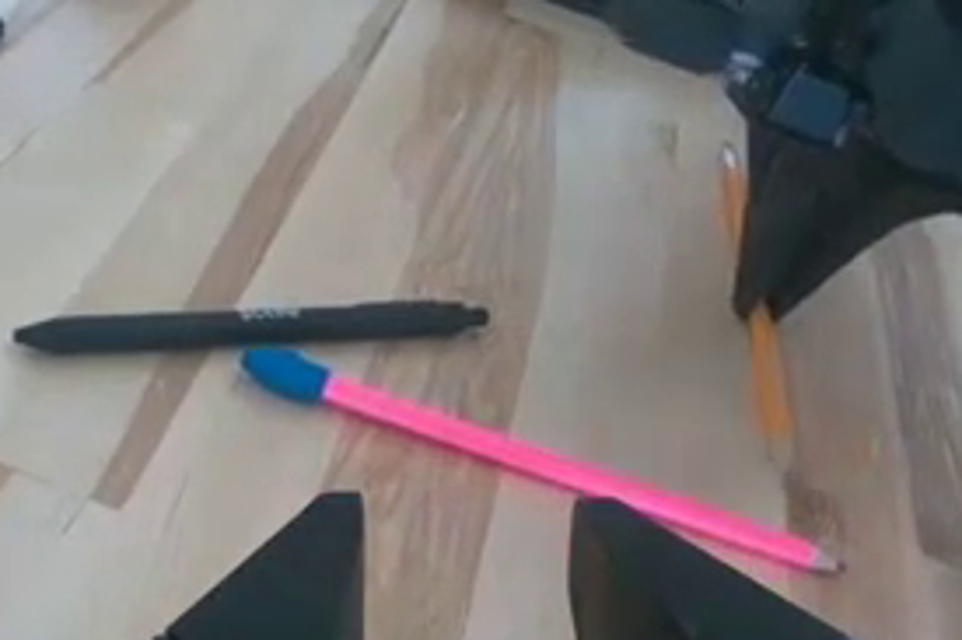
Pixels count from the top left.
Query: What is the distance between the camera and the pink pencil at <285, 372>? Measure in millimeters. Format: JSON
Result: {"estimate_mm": 320}
